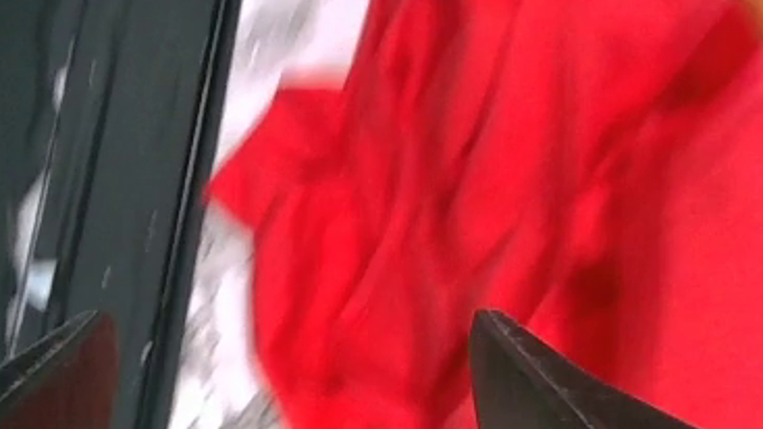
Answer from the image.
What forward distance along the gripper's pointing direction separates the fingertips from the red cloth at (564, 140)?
4.9 inches

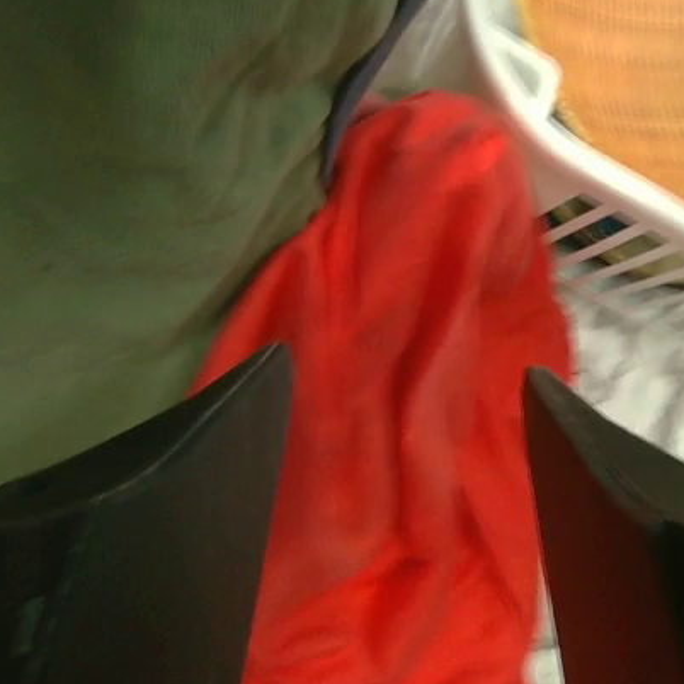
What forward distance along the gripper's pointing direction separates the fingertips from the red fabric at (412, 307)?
4.0 inches

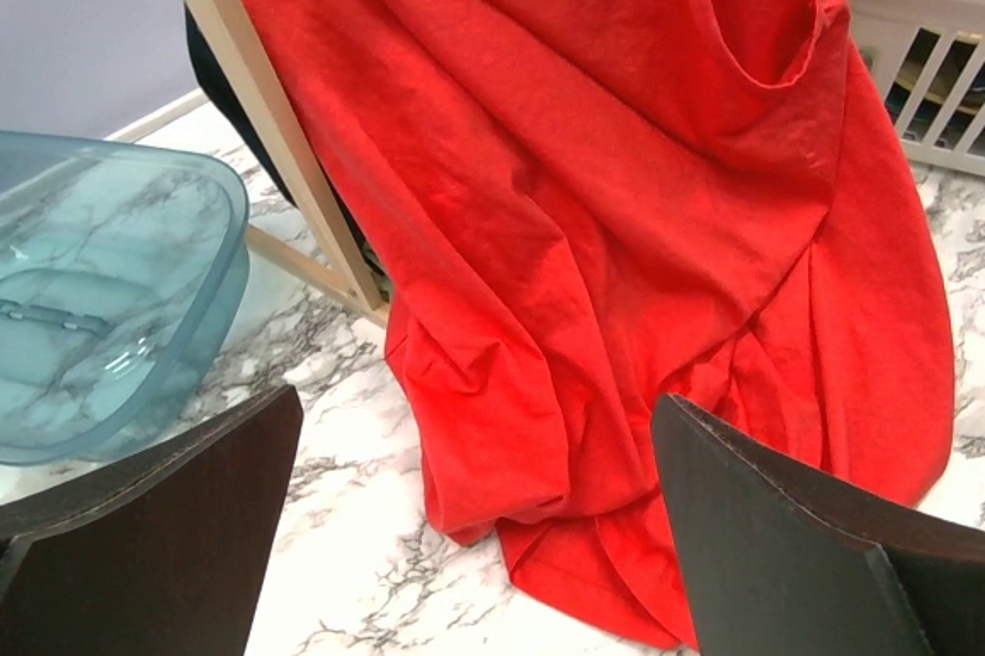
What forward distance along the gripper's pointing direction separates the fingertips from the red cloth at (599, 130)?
9.3 inches

